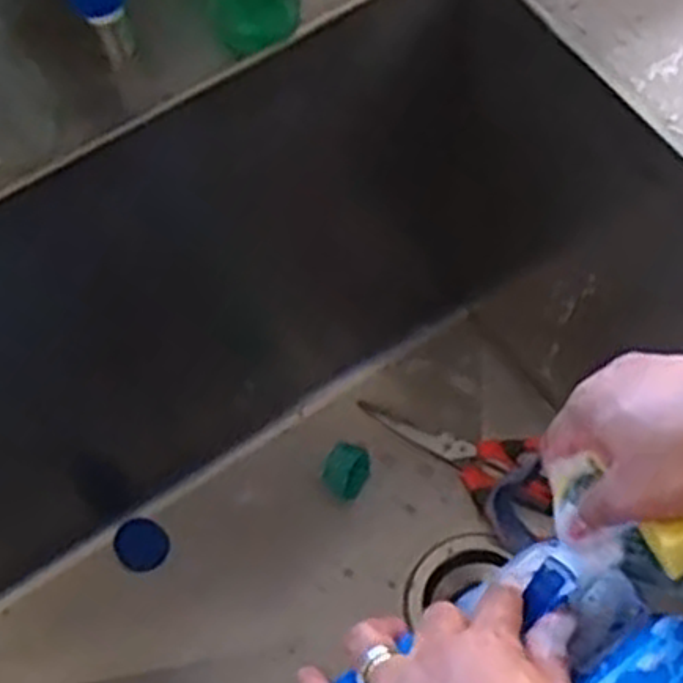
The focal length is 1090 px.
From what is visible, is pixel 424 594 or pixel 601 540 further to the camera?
pixel 424 594

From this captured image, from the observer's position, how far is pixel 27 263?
2.839ft

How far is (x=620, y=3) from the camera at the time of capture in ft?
1.959

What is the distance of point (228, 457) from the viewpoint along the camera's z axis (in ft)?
2.949

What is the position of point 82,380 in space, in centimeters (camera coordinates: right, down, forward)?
(-20.8, 3.2, 89.0)

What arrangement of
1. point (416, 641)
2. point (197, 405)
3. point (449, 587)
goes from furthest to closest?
1. point (197, 405)
2. point (449, 587)
3. point (416, 641)

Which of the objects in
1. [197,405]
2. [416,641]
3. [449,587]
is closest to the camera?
[416,641]

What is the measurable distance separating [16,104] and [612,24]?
1.018 feet

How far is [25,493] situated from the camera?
2.855 ft

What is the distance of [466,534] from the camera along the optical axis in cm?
85.5

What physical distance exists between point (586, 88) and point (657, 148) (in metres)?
0.054

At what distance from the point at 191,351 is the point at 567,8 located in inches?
17.63

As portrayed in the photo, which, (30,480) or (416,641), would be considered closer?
(416,641)

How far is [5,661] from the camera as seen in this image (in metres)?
0.840

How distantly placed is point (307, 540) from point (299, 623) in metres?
0.071

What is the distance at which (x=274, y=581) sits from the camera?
0.851 m

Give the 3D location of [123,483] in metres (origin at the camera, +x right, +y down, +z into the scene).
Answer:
(-0.179, 0.118, 0.902)

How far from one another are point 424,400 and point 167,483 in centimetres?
22.6

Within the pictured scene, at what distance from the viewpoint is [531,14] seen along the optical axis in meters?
0.604

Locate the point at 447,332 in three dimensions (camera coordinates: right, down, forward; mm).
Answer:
(92, -7, 942)

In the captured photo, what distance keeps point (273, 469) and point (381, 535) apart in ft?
0.345

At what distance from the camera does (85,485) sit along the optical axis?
0.891 meters

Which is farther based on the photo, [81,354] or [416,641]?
[81,354]
